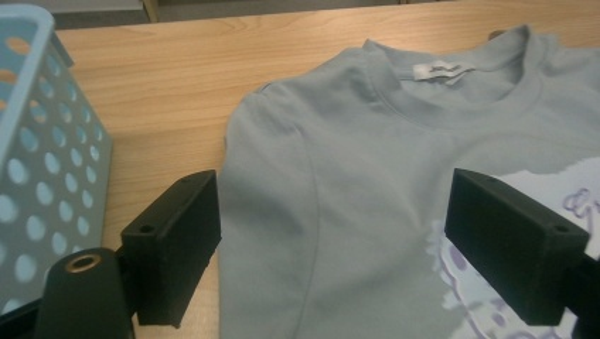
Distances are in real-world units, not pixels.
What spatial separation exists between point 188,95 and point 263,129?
2.63 inches

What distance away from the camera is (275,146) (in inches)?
8.24

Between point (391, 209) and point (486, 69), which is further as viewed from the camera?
point (486, 69)

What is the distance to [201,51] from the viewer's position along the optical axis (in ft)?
0.86

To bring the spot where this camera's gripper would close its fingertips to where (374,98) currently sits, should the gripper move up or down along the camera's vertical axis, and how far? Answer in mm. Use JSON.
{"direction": "up", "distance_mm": 62}

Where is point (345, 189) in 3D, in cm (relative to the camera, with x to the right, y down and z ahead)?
(2.9, 1.3, 19.4)

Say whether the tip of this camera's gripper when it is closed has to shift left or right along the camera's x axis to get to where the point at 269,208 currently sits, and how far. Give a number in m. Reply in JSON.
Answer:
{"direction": "left", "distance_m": 0.028}

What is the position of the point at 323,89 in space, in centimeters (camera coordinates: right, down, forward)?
(1.7, -5.9, 22.7)

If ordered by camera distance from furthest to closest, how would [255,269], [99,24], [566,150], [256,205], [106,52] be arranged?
[99,24] → [106,52] → [566,150] → [256,205] → [255,269]

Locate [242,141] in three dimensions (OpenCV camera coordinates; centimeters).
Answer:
(-3.9, -1.9, 20.9)

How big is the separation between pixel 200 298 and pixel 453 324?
5.07 inches

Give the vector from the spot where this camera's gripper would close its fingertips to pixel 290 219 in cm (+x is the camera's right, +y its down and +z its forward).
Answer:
(-1.5, 2.2, 6.7)

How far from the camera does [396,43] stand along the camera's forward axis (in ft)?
0.93

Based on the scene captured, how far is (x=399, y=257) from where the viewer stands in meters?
0.17

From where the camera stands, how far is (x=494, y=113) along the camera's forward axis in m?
0.24

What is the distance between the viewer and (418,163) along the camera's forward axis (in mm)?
209

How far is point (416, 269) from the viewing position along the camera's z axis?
0.553 ft

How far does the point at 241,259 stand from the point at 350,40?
0.713 ft

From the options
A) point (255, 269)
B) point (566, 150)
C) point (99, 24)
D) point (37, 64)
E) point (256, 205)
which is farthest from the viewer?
point (99, 24)

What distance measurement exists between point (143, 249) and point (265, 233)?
4.54 inches

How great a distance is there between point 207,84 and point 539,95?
0.890 feet

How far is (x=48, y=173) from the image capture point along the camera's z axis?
0.410 feet

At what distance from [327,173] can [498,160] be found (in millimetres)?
122

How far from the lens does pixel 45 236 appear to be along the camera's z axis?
11.7cm

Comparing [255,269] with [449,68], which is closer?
[255,269]

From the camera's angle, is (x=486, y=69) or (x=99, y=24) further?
(x=99, y=24)

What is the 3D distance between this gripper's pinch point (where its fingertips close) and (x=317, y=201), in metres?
0.08
